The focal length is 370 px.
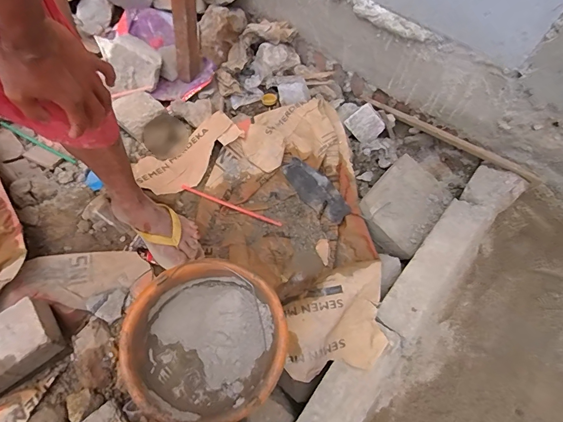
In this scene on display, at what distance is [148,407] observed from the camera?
55.1 cm

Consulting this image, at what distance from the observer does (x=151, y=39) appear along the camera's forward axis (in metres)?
1.090

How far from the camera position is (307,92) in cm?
101.9

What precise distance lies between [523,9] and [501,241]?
549 mm

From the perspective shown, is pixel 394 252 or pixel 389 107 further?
pixel 389 107

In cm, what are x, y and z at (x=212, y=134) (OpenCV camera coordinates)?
(-17.0, -18.9, 92.6)

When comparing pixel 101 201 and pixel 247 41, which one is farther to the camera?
pixel 247 41

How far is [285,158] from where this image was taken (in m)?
0.941

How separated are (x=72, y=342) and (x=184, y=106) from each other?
59.7 cm

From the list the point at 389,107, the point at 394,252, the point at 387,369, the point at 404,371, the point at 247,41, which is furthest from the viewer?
the point at 247,41

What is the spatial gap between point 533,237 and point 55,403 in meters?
1.133

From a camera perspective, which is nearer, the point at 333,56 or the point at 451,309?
the point at 451,309

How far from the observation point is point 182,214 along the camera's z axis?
2.824 ft

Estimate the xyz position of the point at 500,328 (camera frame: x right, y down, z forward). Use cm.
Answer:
(54.9, 29.7, 93.7)

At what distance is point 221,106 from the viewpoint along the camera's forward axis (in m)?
1.026

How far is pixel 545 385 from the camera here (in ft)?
2.864

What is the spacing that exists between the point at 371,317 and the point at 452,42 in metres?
0.604

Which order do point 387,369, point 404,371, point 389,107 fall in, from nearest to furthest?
point 387,369 → point 404,371 → point 389,107

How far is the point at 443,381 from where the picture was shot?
0.851 m

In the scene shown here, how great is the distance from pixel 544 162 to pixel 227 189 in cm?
73.9

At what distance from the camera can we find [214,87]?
1031 millimetres

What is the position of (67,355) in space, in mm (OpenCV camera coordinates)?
(-415, 280, 722)

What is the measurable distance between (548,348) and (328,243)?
1.984 ft
